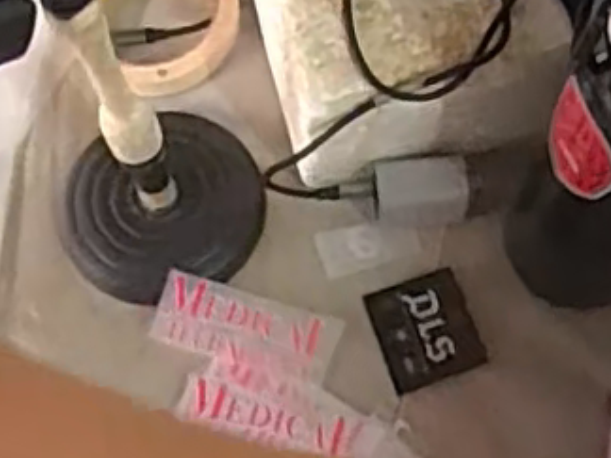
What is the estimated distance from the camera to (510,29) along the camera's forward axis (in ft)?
1.68

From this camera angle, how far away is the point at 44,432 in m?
0.28

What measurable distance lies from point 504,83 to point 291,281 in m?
0.16

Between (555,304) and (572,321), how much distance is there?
13 millimetres

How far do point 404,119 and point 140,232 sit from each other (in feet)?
0.50

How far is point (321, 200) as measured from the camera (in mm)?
610

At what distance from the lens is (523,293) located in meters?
0.60

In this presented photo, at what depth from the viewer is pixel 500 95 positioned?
1.839 ft

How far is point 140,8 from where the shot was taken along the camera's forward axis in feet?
2.18

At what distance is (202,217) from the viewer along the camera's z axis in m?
0.60

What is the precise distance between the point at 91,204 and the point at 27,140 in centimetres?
6.4

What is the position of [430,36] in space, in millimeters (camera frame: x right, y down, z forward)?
(59, -91, 519)

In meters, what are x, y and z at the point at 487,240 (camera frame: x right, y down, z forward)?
(0.099, 0.006, 0.604)

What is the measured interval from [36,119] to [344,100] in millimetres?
213

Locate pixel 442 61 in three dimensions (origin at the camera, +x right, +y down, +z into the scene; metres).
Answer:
(0.064, -0.079, 0.516)

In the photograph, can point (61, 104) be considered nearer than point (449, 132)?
No

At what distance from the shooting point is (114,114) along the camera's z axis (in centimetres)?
49.4

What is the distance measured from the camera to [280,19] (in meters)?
0.53

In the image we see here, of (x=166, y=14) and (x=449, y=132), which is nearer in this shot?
(x=449, y=132)

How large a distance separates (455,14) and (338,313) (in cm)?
17.2
